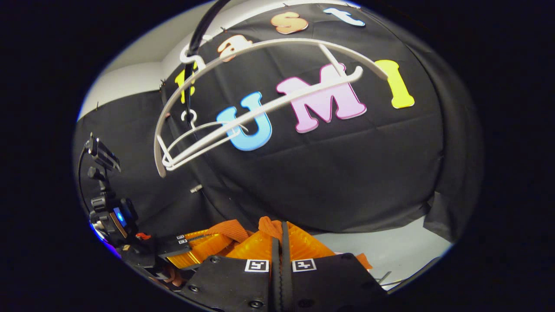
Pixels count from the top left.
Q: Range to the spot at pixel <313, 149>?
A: 63.5 centimetres
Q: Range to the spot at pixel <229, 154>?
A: 79.6 centimetres
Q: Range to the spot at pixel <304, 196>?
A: 77.0 centimetres
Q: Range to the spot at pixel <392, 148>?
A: 50.6 centimetres
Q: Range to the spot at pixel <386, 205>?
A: 65.0 centimetres
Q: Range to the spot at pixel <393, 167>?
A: 54.0 centimetres
